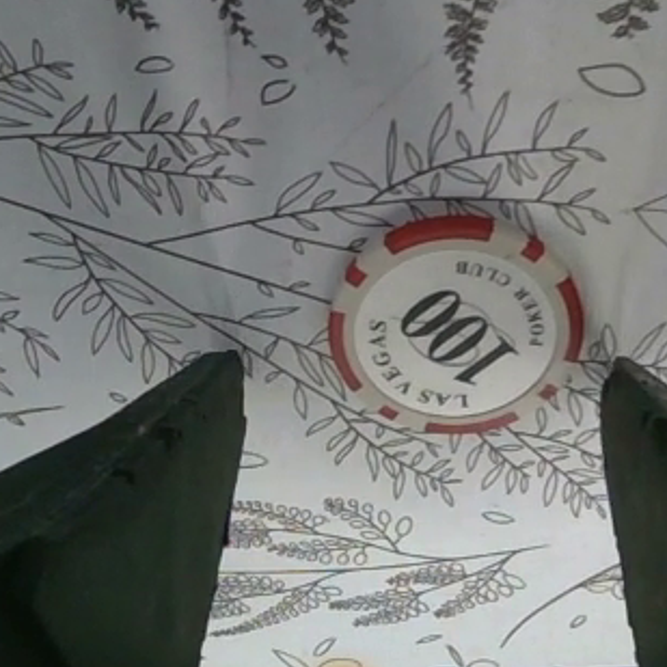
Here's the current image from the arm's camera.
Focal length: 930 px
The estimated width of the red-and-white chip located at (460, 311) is 0.039 metres.
